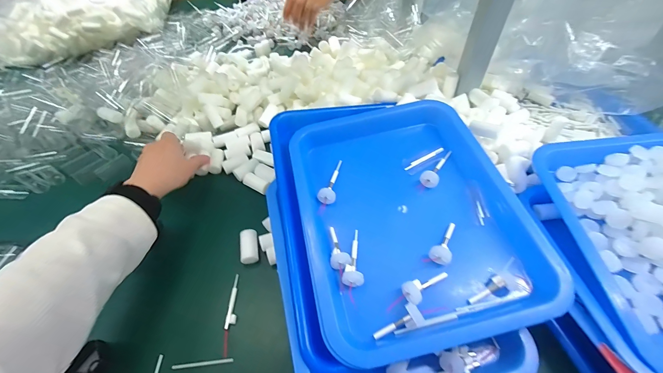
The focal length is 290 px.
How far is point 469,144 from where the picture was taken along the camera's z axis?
1.175ft

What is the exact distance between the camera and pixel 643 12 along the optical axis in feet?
1.453

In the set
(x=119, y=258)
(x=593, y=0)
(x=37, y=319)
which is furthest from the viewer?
(x=593, y=0)

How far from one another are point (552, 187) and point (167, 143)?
0.494 m

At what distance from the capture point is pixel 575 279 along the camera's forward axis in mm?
289

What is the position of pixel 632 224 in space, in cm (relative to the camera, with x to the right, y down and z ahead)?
(31.7, 4.0, 30.5)

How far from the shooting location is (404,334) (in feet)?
0.865

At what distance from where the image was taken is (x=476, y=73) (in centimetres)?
43.2

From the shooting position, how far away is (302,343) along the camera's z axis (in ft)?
0.833

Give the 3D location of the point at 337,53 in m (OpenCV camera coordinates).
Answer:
(0.012, -0.273, 0.599)

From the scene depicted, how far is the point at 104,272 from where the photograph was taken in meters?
0.260

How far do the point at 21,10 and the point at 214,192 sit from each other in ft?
2.372

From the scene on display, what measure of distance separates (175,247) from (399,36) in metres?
0.627

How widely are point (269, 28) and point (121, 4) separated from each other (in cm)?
33.6

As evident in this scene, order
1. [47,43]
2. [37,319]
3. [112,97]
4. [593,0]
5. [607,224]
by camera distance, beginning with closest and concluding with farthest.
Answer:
[37,319]
[607,224]
[593,0]
[112,97]
[47,43]

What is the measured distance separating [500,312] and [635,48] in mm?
526

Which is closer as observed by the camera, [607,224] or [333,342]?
[333,342]

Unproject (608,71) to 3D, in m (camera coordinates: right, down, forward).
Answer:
(0.424, -0.176, 0.444)

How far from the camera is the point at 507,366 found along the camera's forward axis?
0.270 metres

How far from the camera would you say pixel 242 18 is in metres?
0.770

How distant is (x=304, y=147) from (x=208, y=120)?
22.7cm

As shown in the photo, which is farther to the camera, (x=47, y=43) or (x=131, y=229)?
(x=47, y=43)
